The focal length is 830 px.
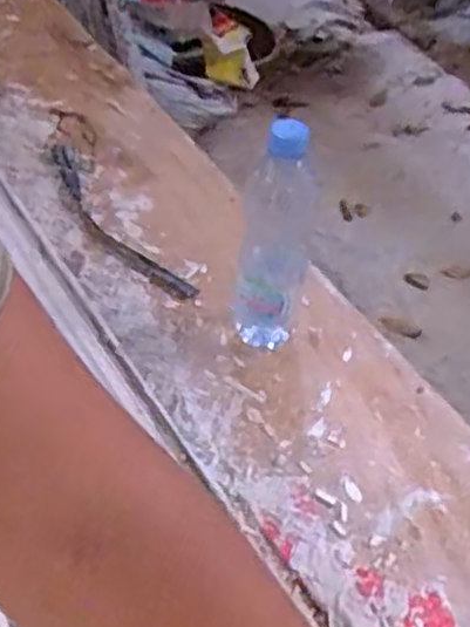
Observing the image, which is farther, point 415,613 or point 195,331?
point 195,331

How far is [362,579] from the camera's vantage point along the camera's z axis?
65.8 cm

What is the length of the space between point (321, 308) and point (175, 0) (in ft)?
6.25

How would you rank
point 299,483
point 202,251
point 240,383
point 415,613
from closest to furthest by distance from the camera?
point 415,613
point 299,483
point 240,383
point 202,251

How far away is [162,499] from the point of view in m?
0.30

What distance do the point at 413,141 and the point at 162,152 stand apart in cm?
179.3

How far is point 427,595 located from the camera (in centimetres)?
65.1

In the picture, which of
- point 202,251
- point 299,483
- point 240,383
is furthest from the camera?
point 202,251

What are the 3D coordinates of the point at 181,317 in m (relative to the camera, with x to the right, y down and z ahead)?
(-0.057, 0.004, 0.876)

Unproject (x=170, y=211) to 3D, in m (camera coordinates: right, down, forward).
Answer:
(-0.081, -0.127, 1.045)

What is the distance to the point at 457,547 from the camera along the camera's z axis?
68.8cm

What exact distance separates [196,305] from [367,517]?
30.4 cm

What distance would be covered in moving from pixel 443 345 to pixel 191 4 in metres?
1.26

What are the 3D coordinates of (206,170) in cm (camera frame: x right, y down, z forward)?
(-3.6, -18.1, 107.1)

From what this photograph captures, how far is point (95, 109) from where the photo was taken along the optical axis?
1.18 metres

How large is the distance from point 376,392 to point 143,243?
12.73 inches

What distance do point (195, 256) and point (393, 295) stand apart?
1.40 meters

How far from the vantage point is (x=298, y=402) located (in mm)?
806

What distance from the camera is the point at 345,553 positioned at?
2.216 ft

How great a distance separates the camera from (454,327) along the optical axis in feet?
7.26

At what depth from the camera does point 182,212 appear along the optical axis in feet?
3.38

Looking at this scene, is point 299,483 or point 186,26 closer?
point 299,483

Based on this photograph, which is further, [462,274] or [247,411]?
[462,274]
